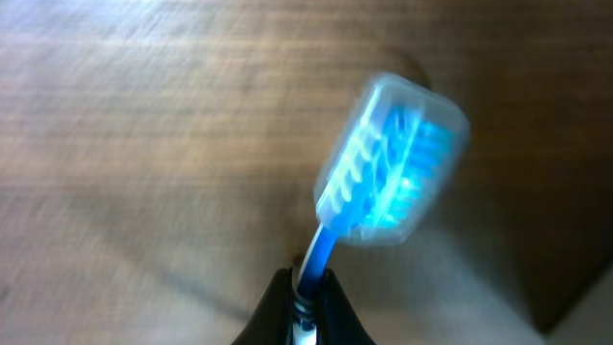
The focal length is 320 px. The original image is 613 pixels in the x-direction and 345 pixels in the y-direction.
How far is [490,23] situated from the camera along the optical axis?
6.5 centimetres

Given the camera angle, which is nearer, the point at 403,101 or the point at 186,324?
the point at 403,101

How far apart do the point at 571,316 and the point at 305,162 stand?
0.136 m

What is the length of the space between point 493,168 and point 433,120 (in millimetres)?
30

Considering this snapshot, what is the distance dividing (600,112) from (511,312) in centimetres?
8.9

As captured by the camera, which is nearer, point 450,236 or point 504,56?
point 504,56

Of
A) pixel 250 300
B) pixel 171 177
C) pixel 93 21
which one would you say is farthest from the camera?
pixel 250 300

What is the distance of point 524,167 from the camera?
0.087m

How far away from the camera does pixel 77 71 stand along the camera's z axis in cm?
6.6

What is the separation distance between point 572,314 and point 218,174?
0.153 metres

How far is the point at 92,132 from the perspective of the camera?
74 mm

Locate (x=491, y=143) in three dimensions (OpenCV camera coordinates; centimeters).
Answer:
(4.9, -0.8, 8.2)

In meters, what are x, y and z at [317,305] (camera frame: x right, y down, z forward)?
(0.003, 0.035, 0.083)

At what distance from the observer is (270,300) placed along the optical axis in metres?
0.071

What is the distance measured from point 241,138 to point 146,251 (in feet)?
0.165

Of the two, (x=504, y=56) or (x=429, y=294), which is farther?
(x=429, y=294)

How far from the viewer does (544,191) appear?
9.2cm

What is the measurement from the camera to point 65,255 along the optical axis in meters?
0.095

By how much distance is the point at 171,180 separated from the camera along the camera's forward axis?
8.2cm

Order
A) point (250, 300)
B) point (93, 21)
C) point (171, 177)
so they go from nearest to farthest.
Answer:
1. point (93, 21)
2. point (171, 177)
3. point (250, 300)

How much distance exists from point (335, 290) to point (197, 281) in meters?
0.053

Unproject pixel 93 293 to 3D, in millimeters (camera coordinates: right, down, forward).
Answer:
(-72, 41, 105)

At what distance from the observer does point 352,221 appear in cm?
7.6
